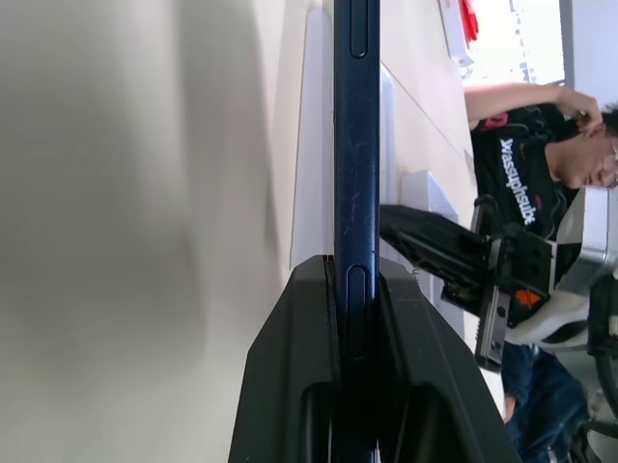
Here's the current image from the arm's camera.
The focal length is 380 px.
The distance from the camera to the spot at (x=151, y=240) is 122mm.
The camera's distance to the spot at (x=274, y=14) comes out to 201mm.
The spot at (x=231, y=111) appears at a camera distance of 161mm.
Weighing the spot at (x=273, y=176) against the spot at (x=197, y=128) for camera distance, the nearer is the spot at (x=197, y=128).
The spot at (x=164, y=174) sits 130mm from the camera.
